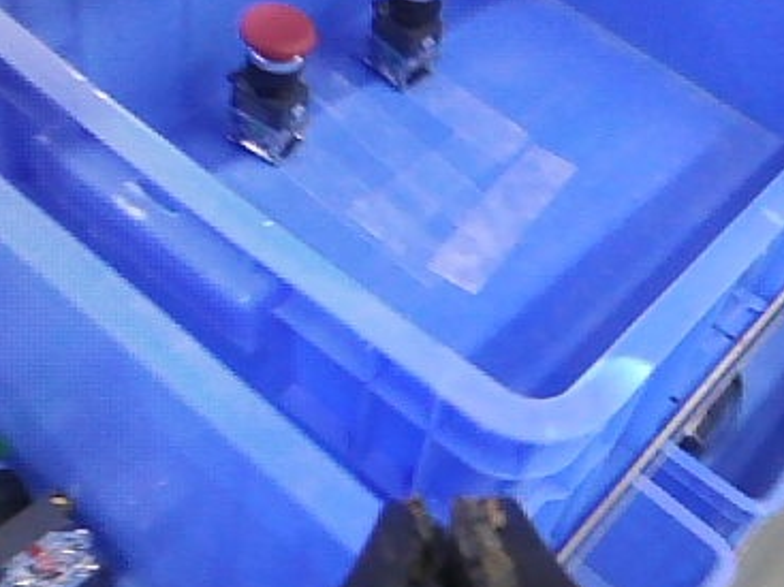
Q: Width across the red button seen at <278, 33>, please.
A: 3.7 cm
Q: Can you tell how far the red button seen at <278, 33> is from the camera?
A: 52.7 cm
